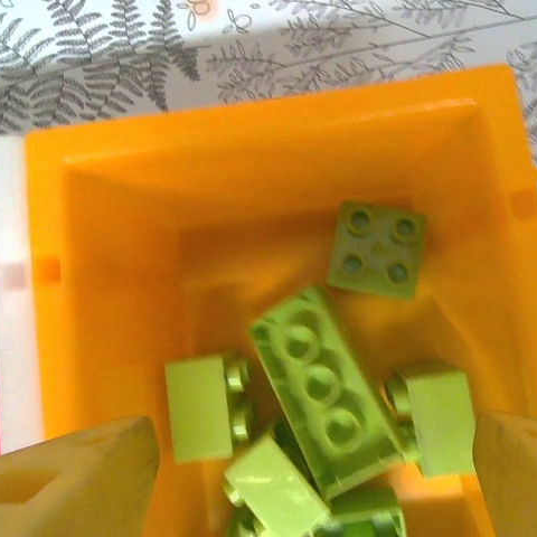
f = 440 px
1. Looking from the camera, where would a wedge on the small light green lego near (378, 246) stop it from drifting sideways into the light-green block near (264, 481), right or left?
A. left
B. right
A
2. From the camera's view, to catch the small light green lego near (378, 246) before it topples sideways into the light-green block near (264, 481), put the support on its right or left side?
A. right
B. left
B
